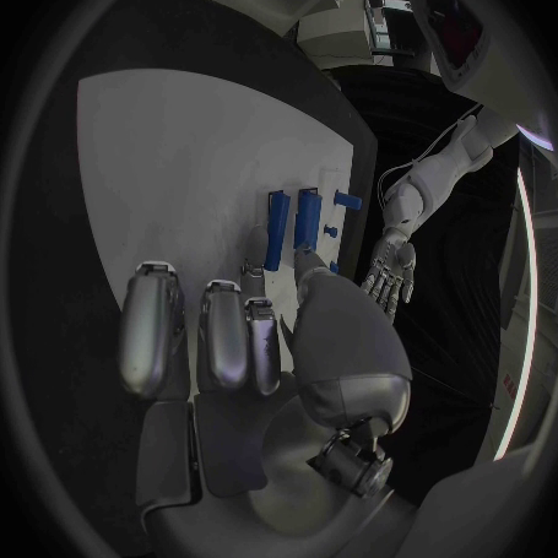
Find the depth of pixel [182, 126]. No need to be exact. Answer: 3 in.
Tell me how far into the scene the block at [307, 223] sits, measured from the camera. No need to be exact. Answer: 6 in.
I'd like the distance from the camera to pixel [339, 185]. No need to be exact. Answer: 11 in.
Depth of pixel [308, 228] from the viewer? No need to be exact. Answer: 6 in.
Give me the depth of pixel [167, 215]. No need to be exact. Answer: 3 in.
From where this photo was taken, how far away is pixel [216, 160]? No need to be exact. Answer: 4 in.
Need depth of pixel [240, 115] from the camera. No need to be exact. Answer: 4 in.
